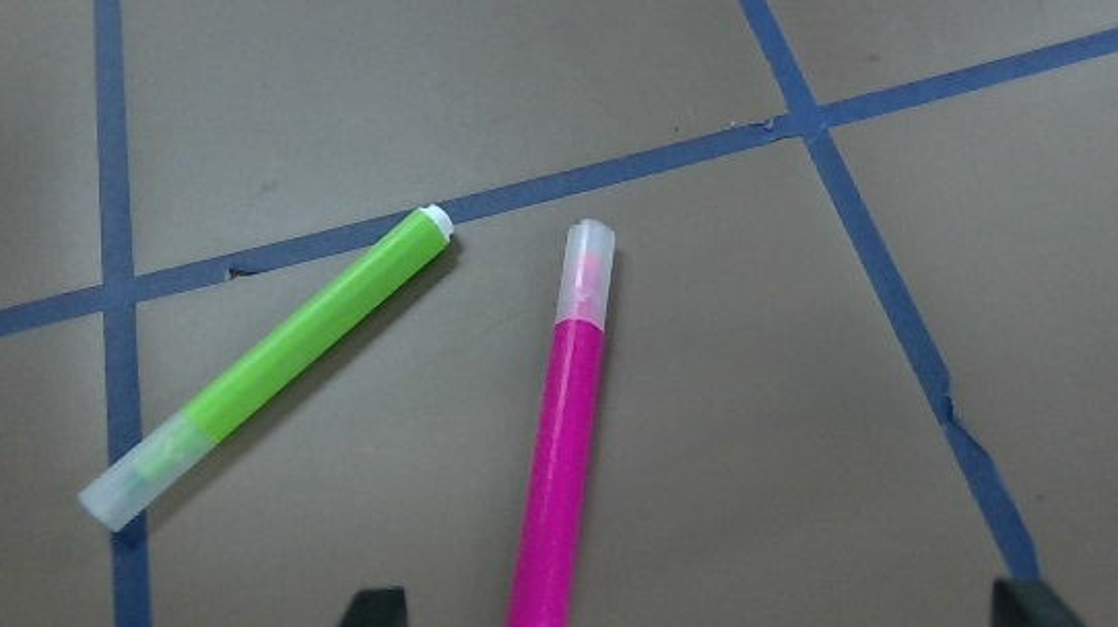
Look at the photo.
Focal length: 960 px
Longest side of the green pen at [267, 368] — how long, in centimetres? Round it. 13 cm
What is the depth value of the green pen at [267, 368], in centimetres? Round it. 29 cm
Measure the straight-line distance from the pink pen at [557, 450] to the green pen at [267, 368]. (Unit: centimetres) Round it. 9 cm
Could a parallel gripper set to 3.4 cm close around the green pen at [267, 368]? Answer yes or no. yes
